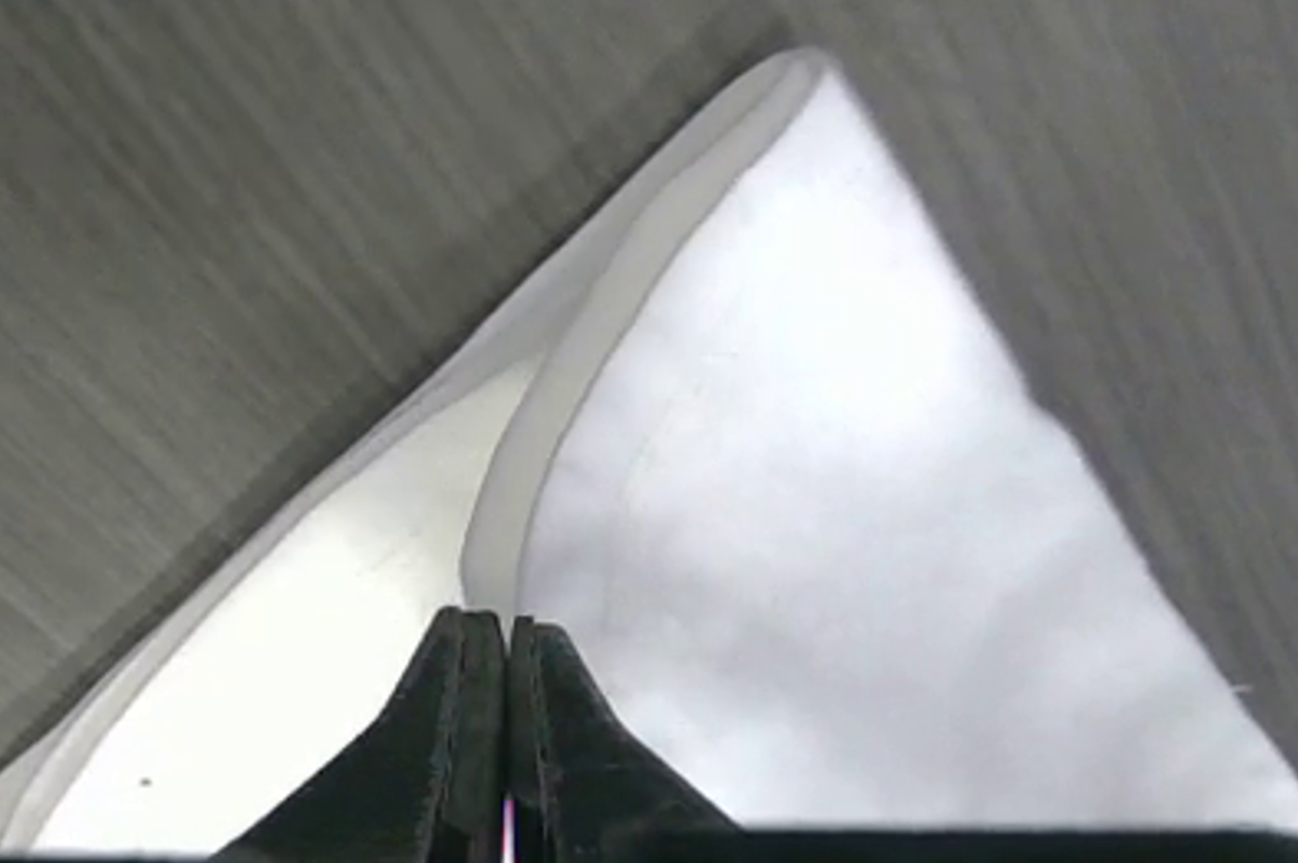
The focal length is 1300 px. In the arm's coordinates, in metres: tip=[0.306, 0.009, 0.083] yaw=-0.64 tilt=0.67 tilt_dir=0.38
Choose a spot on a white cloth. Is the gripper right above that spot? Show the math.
White cloth: pixel (838, 568)
Spot straight below the gripper: (347, 487)
Offset right in the picture ≈ 0.093 m
Offset up in the picture ≈ -0.026 m
Picture right, in the arm's axes = (cos(yaw), sin(yaw)) = (cos(-0.64), sin(-0.64)) = (0.802, -0.597)
Picture up, in the arm's axes = (-sin(yaw), cos(yaw)) = (0.597, 0.802)
Move = offset right * picture right + offset up * picture up = 0.093 * (0.802, -0.597) + (-0.026) * (0.597, 0.802) = (0.059, -0.076) m
New position = tip + move = (0.306, 0.009) + (0.059, -0.076) = (0.365, -0.067) m
Length of the move = sqrt(0.059^2 + (-0.076)^2) = 0.096 m
Lined up (within 0.02 m)? 0.096 >= 0.02, so no
